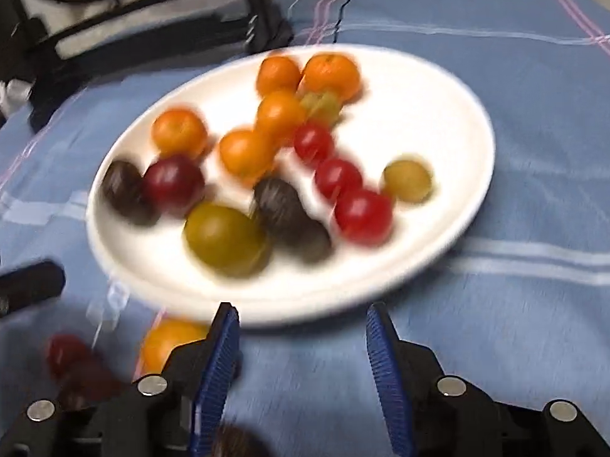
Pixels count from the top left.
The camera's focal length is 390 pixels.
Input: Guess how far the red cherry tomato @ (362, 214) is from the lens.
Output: 18.0 cm
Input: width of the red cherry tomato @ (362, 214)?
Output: 2.8 cm
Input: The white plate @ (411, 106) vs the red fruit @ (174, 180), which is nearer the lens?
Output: the red fruit
